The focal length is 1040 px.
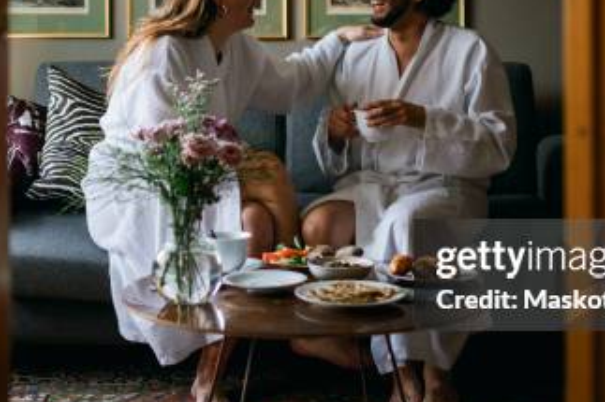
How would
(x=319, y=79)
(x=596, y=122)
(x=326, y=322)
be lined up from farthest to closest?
(x=319, y=79), (x=326, y=322), (x=596, y=122)

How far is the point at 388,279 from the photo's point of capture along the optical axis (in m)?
2.64

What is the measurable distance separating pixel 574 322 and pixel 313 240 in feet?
6.17

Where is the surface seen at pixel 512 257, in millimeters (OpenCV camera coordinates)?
(691, 184, 3440)

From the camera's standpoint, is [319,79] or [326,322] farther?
[319,79]

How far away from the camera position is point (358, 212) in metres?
3.24

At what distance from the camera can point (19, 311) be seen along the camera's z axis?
3240 millimetres

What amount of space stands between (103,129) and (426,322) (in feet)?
5.34

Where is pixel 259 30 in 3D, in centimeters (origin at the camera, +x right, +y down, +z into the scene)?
(-17, -68, 415)

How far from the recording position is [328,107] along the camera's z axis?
3568 millimetres

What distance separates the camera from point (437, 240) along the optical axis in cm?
315

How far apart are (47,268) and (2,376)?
154 cm

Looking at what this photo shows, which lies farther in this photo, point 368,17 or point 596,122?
point 368,17

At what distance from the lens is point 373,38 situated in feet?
11.6

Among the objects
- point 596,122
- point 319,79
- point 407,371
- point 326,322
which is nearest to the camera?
point 596,122

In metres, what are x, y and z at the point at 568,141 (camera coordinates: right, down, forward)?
(0.36, -0.08, 1.41)

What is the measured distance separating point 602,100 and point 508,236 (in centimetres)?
206

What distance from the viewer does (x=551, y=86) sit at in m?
4.15

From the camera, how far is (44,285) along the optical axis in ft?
10.4

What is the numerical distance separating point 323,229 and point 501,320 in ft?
2.00

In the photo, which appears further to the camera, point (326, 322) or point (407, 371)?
point (407, 371)

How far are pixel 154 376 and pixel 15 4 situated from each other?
174 centimetres

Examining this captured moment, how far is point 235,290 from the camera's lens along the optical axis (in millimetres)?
2596
